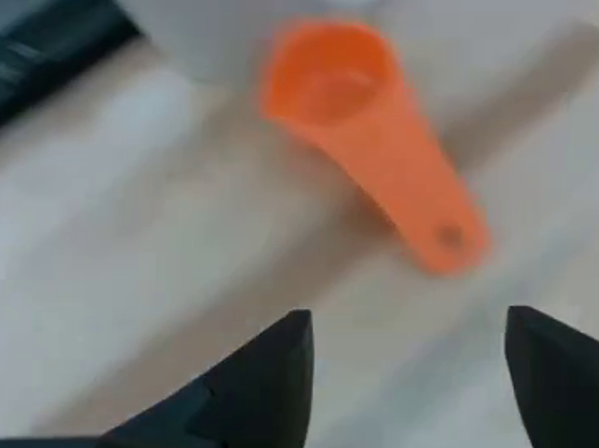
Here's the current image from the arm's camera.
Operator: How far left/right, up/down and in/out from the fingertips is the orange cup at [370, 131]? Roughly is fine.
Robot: 0 inches left, 1 inch up, 5 inches forward
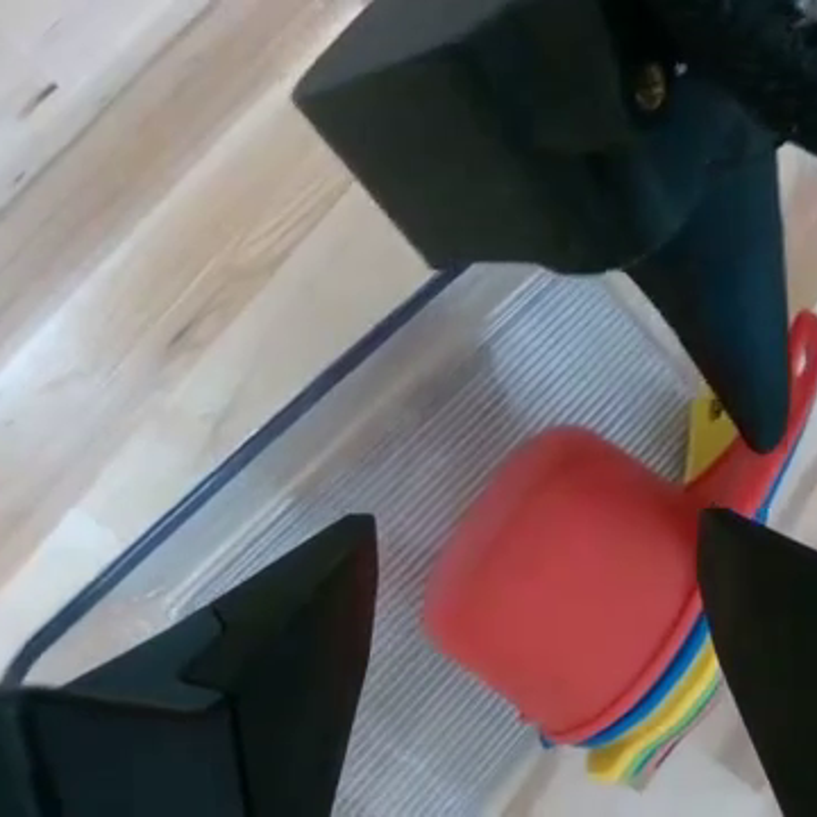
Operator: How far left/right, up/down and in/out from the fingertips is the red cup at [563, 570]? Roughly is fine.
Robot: 1 inch right, 2 inches down, 3 inches forward
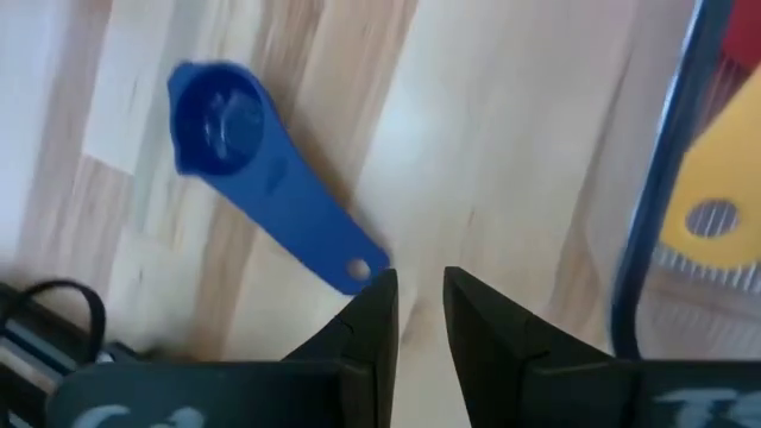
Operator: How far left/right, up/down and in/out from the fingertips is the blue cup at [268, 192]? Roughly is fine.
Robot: 2 inches left, 0 inches up, 3 inches forward
